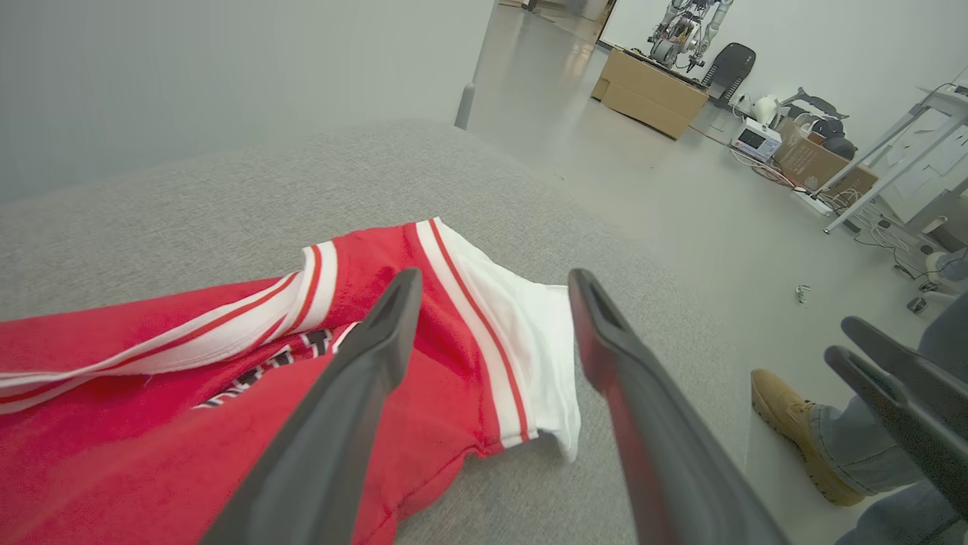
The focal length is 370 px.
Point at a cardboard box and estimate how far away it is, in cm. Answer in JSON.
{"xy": [637, 88], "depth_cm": 224.3}
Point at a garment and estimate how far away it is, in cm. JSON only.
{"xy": [153, 387], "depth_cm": 14.8}
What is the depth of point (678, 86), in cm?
215.3
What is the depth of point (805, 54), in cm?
314.0
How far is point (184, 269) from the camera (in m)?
0.205
